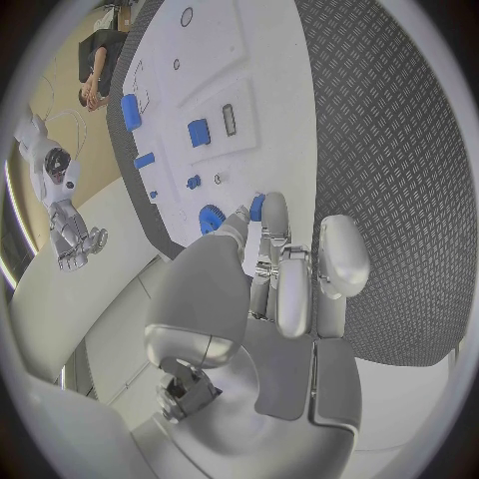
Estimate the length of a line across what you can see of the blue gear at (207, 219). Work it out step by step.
Physical size ≈ 3.8 cm
Edge pixels: (200, 227), (219, 209)
Size in the image = √((219 − 200)² + (227 − 209)²) = 26 px
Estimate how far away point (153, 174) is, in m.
0.232
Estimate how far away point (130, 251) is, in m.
0.987
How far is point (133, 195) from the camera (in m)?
0.433
